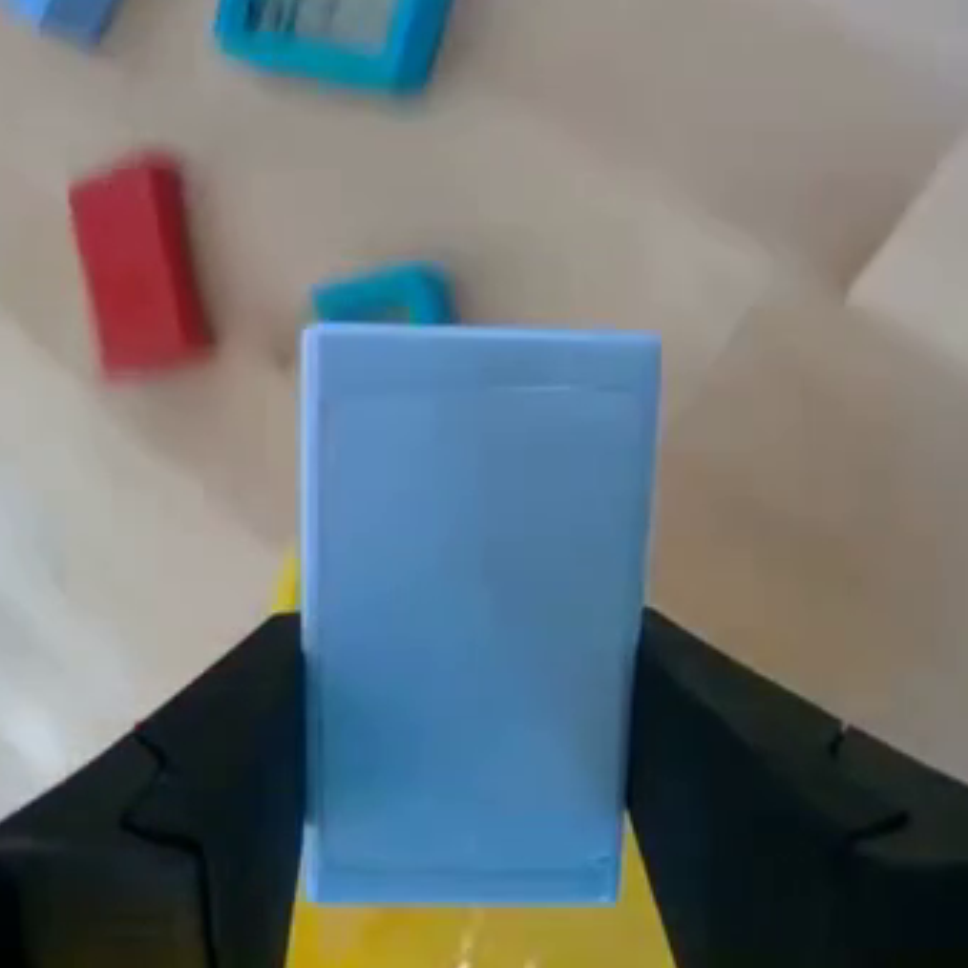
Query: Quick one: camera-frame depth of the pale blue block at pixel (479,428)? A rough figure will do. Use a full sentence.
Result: Looking through the camera, the pale blue block at pixel (479,428) is about 89 mm away.
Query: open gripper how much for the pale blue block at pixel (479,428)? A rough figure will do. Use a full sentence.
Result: The pale blue block at pixel (479,428) is roughly 33 mm across.
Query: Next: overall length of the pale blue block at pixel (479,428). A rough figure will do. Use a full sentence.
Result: The longest measurement of the pale blue block at pixel (479,428) is around 58 mm.
